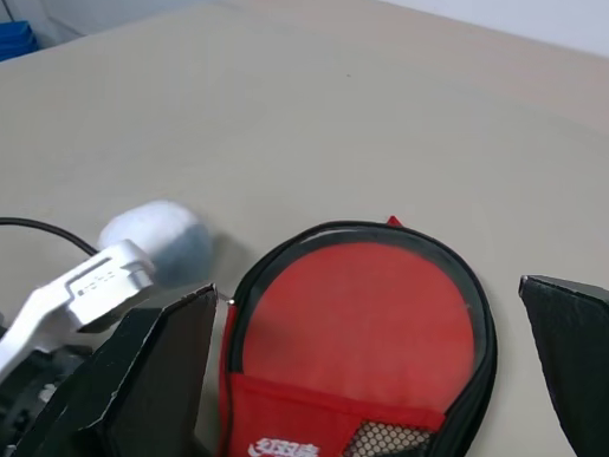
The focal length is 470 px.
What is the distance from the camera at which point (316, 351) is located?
0.29m

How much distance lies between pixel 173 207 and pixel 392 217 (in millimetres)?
172

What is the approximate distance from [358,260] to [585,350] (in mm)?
268

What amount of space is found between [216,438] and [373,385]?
0.09 meters

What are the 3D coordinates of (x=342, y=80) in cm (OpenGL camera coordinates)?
(4.6, 17.9, -57.1)

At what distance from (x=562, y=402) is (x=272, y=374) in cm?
21.6

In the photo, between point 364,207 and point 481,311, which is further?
point 364,207

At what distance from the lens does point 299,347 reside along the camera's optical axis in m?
0.29

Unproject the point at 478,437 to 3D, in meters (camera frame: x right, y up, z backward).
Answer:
(0.098, -0.119, -0.257)

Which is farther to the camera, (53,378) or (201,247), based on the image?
(201,247)

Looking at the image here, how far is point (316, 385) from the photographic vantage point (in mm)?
275

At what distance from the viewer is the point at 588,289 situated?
0.08 meters

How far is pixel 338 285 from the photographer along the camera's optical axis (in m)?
0.33

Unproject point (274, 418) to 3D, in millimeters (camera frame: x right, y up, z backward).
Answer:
(-17, -107, -258)

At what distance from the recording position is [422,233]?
374mm

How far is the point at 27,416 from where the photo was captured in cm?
19.7

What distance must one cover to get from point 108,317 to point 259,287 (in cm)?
12.7

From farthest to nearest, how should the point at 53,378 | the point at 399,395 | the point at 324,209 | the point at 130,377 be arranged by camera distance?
the point at 324,209 → the point at 399,395 → the point at 53,378 → the point at 130,377

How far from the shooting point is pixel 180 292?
0.09 m

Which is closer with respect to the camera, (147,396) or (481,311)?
(147,396)

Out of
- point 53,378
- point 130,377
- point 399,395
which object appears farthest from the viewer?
point 399,395

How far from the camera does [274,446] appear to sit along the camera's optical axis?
24.7 centimetres

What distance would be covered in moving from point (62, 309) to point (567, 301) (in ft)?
0.70
